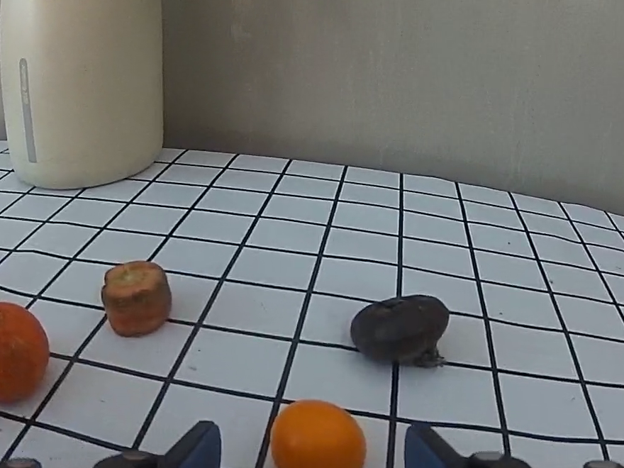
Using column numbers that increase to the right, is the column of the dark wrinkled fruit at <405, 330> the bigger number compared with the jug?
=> yes
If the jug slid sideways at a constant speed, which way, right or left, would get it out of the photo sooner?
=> left
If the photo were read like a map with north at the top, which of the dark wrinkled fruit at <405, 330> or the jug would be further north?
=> the jug
